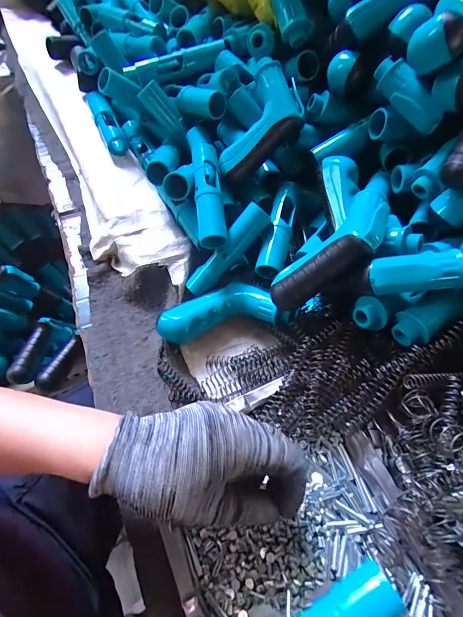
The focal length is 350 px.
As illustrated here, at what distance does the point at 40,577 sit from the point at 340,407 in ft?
1.04

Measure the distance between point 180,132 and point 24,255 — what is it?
534 mm

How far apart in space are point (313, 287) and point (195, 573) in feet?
0.83

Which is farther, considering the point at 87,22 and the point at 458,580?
the point at 87,22

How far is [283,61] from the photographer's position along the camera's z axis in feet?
1.39

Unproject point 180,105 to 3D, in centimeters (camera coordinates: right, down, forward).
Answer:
(-6.5, -25.6, 43.4)

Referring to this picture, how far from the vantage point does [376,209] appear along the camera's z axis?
30.1cm

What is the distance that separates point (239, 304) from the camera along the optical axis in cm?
38.2

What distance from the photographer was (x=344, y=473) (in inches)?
11.88

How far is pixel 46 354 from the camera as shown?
25.57 inches

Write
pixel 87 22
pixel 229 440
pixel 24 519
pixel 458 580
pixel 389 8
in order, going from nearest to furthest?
pixel 229 440 < pixel 458 580 < pixel 389 8 < pixel 24 519 < pixel 87 22

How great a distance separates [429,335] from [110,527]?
46.5 cm

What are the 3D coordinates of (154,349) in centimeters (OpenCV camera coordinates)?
(-8.4, 4.5, 37.8)

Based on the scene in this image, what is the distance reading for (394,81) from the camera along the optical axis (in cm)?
33.3

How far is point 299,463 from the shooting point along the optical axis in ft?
0.77

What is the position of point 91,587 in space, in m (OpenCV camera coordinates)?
(-0.163, 0.324, 0.409)

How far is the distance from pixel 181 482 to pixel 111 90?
50.7 centimetres

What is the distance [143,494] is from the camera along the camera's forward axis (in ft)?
0.70

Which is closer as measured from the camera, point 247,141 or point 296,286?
point 296,286

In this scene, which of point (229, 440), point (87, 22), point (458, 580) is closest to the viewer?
point (229, 440)

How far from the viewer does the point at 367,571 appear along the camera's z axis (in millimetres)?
203

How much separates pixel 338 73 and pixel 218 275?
25.8 cm
